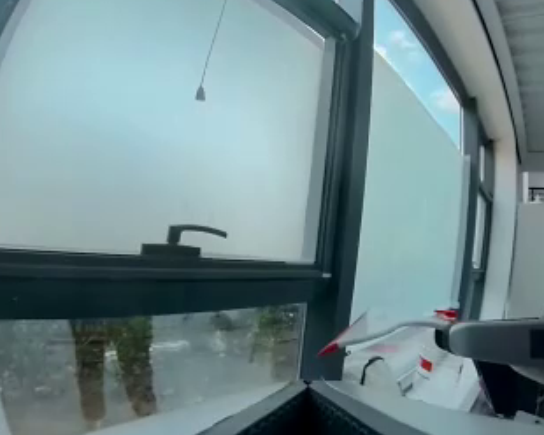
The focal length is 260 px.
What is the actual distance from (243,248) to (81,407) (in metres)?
0.499

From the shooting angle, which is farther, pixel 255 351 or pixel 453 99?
pixel 453 99

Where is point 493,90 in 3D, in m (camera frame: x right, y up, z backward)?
(1.953, 1.235, -1.846)

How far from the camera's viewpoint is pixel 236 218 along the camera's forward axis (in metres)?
0.615

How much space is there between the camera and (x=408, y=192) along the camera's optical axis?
1.071 meters

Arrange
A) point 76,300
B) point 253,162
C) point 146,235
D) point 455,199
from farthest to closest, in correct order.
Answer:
point 455,199
point 253,162
point 146,235
point 76,300

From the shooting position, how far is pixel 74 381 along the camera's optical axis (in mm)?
406

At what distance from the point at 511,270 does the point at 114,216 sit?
3.228 m

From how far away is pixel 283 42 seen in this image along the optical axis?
69.0 centimetres

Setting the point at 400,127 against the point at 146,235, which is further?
the point at 400,127

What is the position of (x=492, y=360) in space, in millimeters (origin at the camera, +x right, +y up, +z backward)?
(147, -93, -126)

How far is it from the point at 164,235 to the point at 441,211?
145.5cm

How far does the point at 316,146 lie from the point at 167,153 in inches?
16.55

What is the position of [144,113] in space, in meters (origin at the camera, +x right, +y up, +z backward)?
(-0.246, 0.205, -0.489)

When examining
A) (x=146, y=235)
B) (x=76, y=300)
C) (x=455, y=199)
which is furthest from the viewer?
(x=455, y=199)

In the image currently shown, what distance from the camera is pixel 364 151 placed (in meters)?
0.782

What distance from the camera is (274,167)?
26.85 inches

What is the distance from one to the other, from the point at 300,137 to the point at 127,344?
0.661m

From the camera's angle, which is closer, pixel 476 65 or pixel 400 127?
pixel 400 127

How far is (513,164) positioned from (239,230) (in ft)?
10.472

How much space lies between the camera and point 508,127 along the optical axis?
7.212ft

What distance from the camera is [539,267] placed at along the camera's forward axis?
1.849 meters

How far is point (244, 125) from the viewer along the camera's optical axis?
0.626m
